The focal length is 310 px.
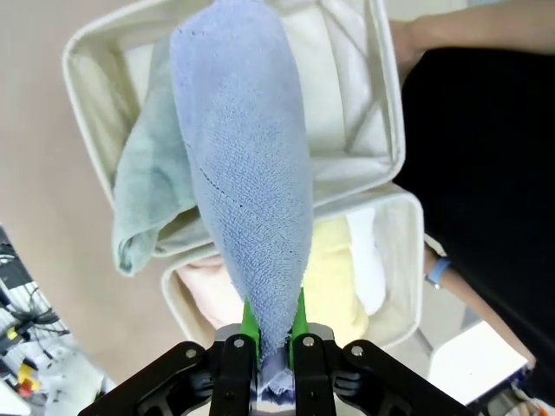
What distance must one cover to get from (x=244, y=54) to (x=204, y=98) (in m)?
0.032

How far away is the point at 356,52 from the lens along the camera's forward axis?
1.060 feet

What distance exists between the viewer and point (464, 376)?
2.655 ft

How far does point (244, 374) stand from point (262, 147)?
0.312 ft

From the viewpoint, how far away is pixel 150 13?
8.38 inches

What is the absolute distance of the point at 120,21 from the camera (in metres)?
0.198

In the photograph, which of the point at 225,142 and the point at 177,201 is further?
the point at 177,201

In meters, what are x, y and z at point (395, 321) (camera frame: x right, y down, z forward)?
(0.168, 0.153, 0.413)

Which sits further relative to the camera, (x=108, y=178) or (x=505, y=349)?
(x=505, y=349)

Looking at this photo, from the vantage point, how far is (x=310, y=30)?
0.331 m

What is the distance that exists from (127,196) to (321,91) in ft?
0.863

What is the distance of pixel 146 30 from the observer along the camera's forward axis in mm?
273

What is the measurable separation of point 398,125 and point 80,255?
45.5cm

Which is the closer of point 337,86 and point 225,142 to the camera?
point 225,142

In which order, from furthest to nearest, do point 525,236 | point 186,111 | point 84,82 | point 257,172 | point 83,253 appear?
point 83,253, point 525,236, point 84,82, point 186,111, point 257,172

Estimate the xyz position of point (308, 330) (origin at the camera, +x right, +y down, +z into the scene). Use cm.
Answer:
(1.2, 4.4, 11.3)

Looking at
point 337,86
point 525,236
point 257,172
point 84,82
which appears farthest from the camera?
point 337,86

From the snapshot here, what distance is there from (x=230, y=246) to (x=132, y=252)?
0.111m

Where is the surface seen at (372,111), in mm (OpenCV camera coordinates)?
(108, -118, 334)

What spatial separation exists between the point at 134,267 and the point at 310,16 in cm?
33.0

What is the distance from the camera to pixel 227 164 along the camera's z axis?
0.139 m

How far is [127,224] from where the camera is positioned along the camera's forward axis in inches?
7.99

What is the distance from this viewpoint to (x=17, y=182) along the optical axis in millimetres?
337
